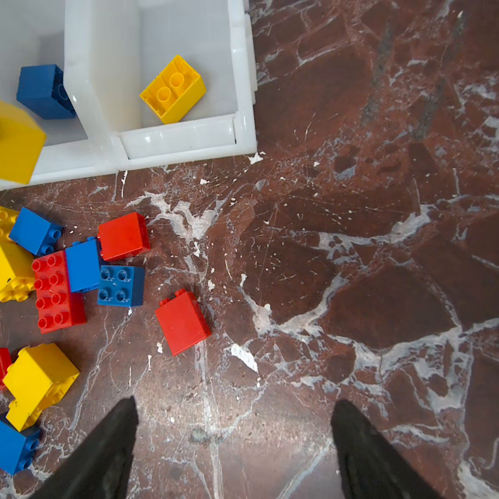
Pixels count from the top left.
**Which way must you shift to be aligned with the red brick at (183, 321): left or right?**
left

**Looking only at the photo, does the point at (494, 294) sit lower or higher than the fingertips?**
higher

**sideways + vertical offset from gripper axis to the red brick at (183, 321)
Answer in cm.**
3.7 centimetres to the left / 6.3 centimetres down

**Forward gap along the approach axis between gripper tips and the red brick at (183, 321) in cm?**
11.7 centimetres

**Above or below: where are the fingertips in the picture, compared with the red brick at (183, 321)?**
below

